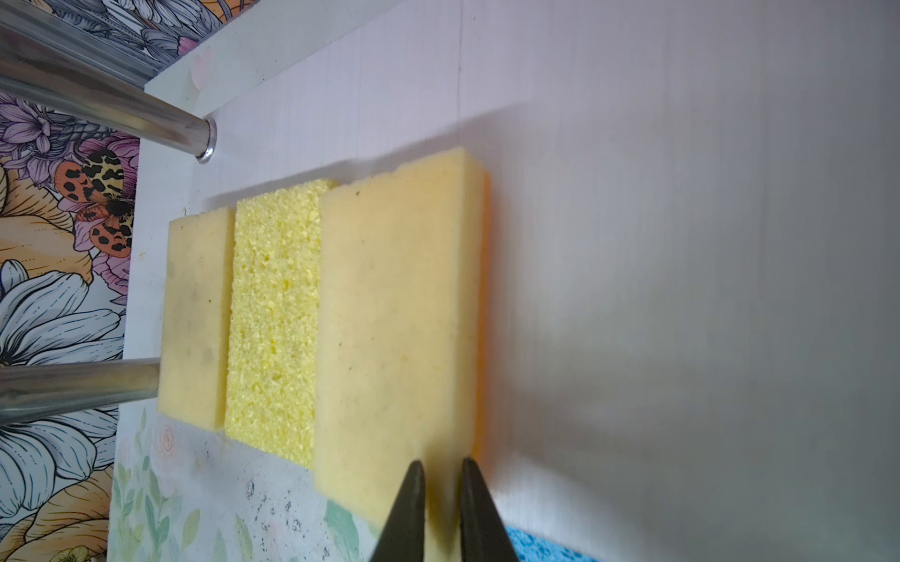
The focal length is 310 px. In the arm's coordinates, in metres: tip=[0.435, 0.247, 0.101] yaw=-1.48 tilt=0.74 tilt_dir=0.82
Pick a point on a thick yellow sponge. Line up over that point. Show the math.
Thick yellow sponge: pixel (270, 404)
Going straight down, the gripper lands at: (444, 472)
Error right in the picture ~ -0.106 m
Error up in the picture ~ 0.003 m
Picture right, in the arm's axes = (cos(yaw), sin(yaw)) = (cos(-1.48), sin(-1.48)) = (0.091, -0.996)
Picture up, in the arm's axes = (-sin(yaw), cos(yaw)) = (0.996, 0.091)
Move = error right * picture right + error up * picture up = -0.106 * (0.091, -0.996) + 0.003 * (0.996, 0.091) = (-0.007, 0.106) m
New position = tip + move = (0.435, 0.247) + (-0.007, 0.106) = (0.428, 0.353) m
Length of the move = sqrt((-0.007)**2 + 0.106**2) = 0.106 m
Lined up already (within 0.02 m)? 0.106 >= 0.02, so no
